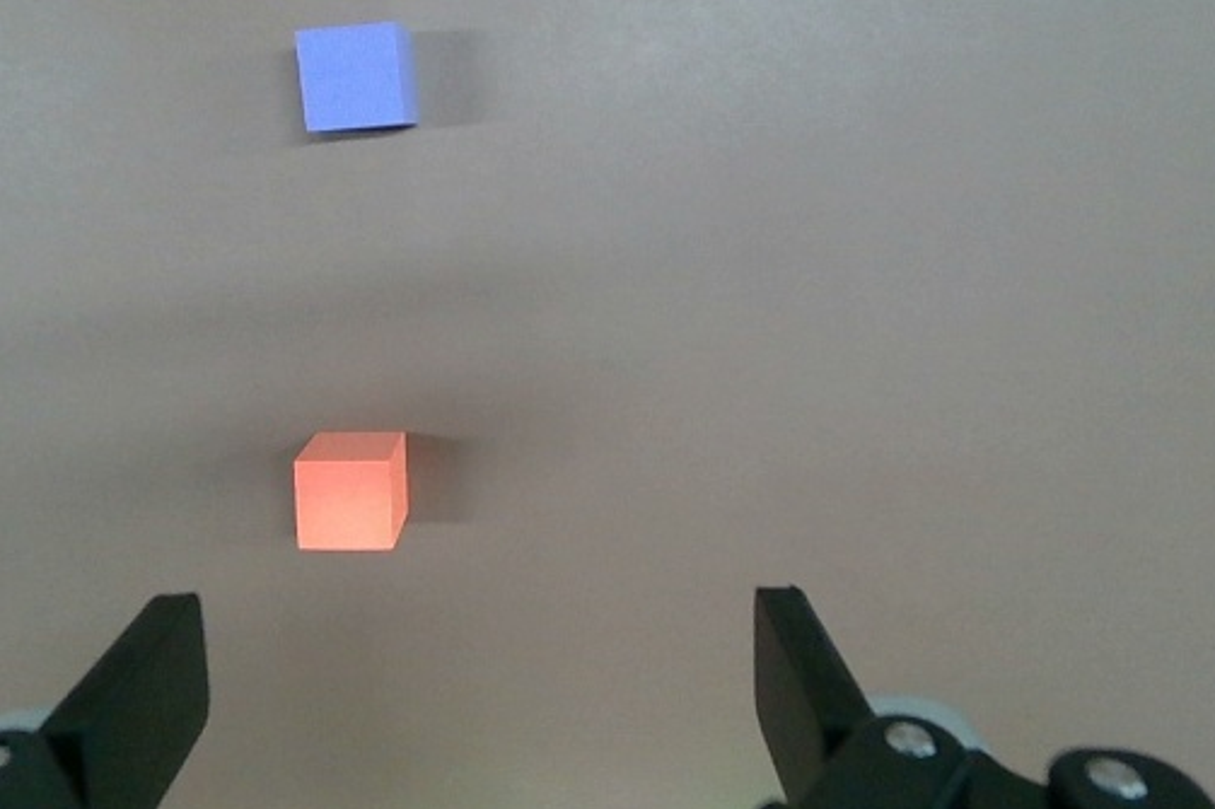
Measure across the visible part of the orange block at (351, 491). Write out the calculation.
Physical span ≈ 7.6 cm
Edges: (351, 433), (351, 549)
Span in the image = 549 - 433 = 116 px
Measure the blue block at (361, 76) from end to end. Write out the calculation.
Physical span ≈ 6.7 cm
Edges: (300, 82), (413, 72)
Span in the image = √((413 - 300)² + (82 - 72)²) = 113 px
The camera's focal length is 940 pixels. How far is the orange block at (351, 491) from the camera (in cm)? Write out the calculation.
Distance from the camera = focal length × physical span / span in the image = 940 × 7.6 / 116 = 61.6 cm
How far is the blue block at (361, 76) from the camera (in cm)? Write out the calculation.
Distance from the camera = focal length × physical span / span in the image = 940 × 6.7 / 113 = 55.7 cm
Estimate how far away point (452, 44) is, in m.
0.607
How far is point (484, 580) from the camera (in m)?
0.668
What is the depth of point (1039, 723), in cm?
67.5
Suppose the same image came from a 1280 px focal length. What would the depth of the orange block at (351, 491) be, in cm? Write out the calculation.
Distance from the camera = focal length × physical span / span in the image = 1280 × 7.6 / 116 = 83.9 cm
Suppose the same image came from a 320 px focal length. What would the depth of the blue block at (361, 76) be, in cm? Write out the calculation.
Distance from the camera = focal length × physical span / span in the image = 320 × 6.7 / 113 = 19.0 cm
